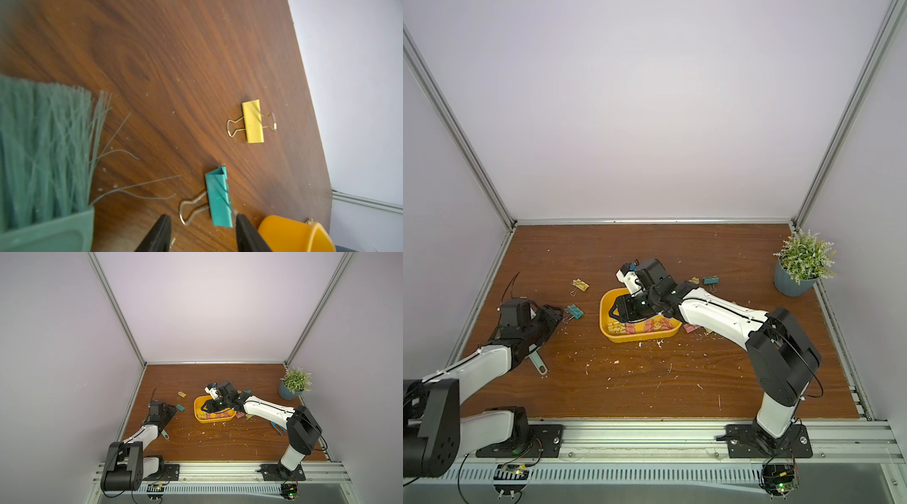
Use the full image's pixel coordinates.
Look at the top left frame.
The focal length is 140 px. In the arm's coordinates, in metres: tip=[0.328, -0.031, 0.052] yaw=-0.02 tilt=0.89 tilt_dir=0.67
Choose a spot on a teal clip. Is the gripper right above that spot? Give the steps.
Teal clip: pixel (218, 196)
Spot straight below the gripper: (172, 200)
Error right in the image ≈ 0.043 m
Error up in the image ≈ -0.004 m
Image right, in the arm's axes = (cos(yaw), sin(yaw)) = (cos(-0.02), sin(-0.02)) = (1.000, -0.020)
Image up, in the arm's axes = (-sin(yaw), cos(yaw)) = (0.020, 1.000)
Move = error right · image right + error up · image up = 0.043 · (1.000, -0.020) + (-0.004) · (0.020, 1.000) = (0.043, -0.005) m
Goal = tip + move = (0.328, -0.031) + (0.043, -0.005) = (0.371, -0.036) m
Length of the move = √(0.043² + (-0.005)²) = 0.043 m
Lined up (within 0.02 m)? 0.043 ≥ 0.02, so no
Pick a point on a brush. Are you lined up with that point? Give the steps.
Brush: pixel (43, 142)
Spot straight below the gripper: (172, 200)
Error right in the image ≈ -0.076 m
Error up in the image ≈ 0.046 m
Image right, in the arm's axes = (cos(yaw), sin(yaw)) = (cos(-0.02), sin(-0.02)) = (1.000, -0.020)
Image up, in the arm's axes = (-sin(yaw), cos(yaw)) = (0.020, 1.000)
Move = error right · image right + error up · image up = -0.076 · (1.000, -0.020) + 0.046 · (0.020, 1.000) = (-0.075, 0.048) m
Goal = tip + move = (0.328, -0.031) + (-0.075, 0.048) = (0.253, 0.017) m
Length of the move = √((-0.075)² + 0.048²) = 0.089 m
Lined up (within 0.02 m)? 0.089 ≥ 0.02, so no
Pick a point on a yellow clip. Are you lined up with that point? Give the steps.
Yellow clip: pixel (253, 121)
Spot straight below the gripper: (172, 200)
Error right in the image ≈ 0.108 m
Error up in the image ≈ 0.071 m
Image right, in the arm's axes = (cos(yaw), sin(yaw)) = (cos(-0.02), sin(-0.02)) = (1.000, -0.020)
Image up, in the arm's axes = (-sin(yaw), cos(yaw)) = (0.020, 1.000)
Move = error right · image right + error up · image up = 0.108 · (1.000, -0.020) + 0.071 · (0.020, 1.000) = (0.109, 0.069) m
Goal = tip + move = (0.328, -0.031) + (0.109, 0.069) = (0.437, 0.038) m
Length of the move = √(0.109² + 0.069²) = 0.129 m
Lined up (within 0.02 m)? 0.129 ≥ 0.02, so no
